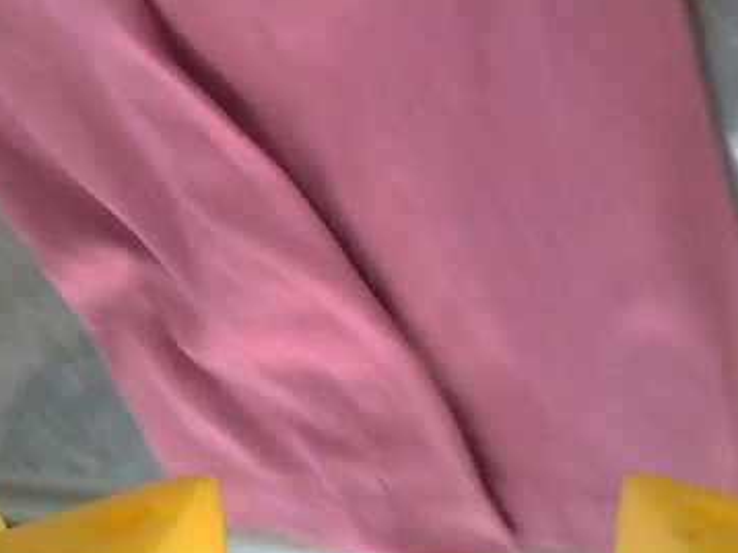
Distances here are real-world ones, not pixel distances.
As the crow flies, point (27, 9) to point (266, 149) is 3 inches.
The camera sees point (186, 347) at a depth of 10 inches.
Judging by eye, point (85, 190) is 9 inches from the camera.
Comparing how far point (347, 401) and point (549, 246) are from the camera, the nearer is point (549, 246).
The camera sees point (266, 149) at a depth of 8 inches.
A string stretched from point (549, 246) to point (219, 236) would measure 3 inches.
Along the camera's viewing axis, point (27, 9) is 8 inches out.
